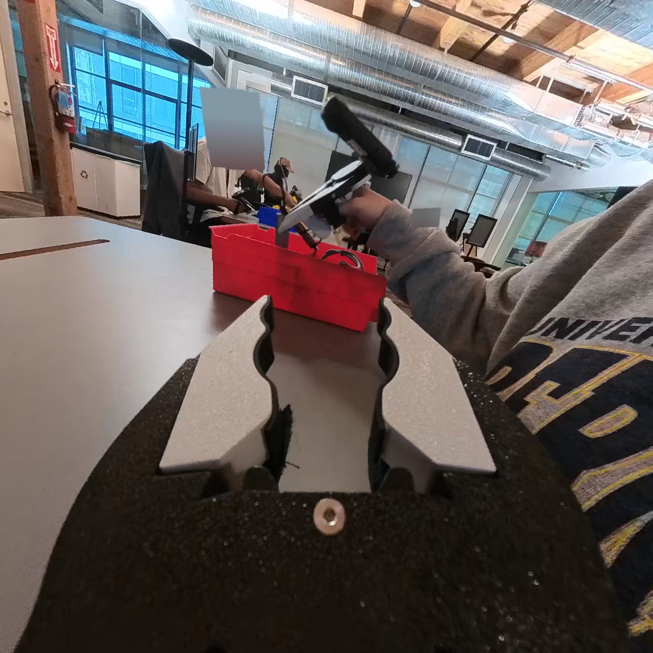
Operator: Guess how far the brown table located at column 88, row 318 is from the lens.
[A] 0.5 m
[B] 0.9 m
[C] 0.2 m
[D] 0.3 m
Robot: D
Operator: Is it more than 0.58 m from the camera to the grey sleeve located at column 441, row 282?
[A] No
[B] Yes
Robot: A
Operator: Quick one: how much further out is the red bin located at column 293, row 282 than point column 652, row 631?
[A] 0.3 m
[B] 0.7 m
Robot: A
Operator: What is the depth separation between point column 471, row 9 and point column 567, row 162, the farther of the two?
[A] 0.3 m
[B] 0.7 m
[C] 0.2 m
[D] 1.5 m
Robot: D
Operator: Depth estimate for point column 388, row 345, please. Use m. Roughly is fine.
Robot: 0.1 m
